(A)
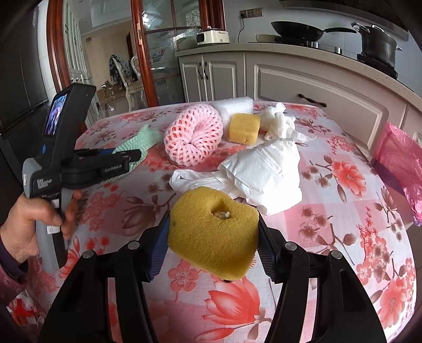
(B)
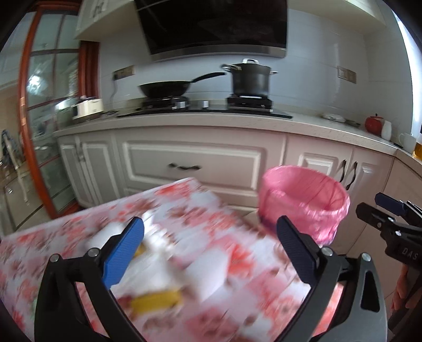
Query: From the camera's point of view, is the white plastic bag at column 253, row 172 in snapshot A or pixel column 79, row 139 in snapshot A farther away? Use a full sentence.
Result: Between pixel column 79, row 139 in snapshot A and the white plastic bag at column 253, row 172 in snapshot A, the more distant from the lens is pixel column 79, row 139 in snapshot A.
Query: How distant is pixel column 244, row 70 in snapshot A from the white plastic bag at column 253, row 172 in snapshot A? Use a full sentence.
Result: Measured point to point, the white plastic bag at column 253, row 172 in snapshot A and pixel column 244, row 70 in snapshot A are 29.9 inches apart.
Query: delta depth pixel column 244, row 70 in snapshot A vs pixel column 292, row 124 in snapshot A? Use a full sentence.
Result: Pixel column 244, row 70 in snapshot A is more remote from the camera than pixel column 292, row 124 in snapshot A by 17.5 inches.
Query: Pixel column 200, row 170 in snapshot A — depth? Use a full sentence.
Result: The estimated depth of pixel column 200, row 170 in snapshot A from the camera is 9.0 inches.
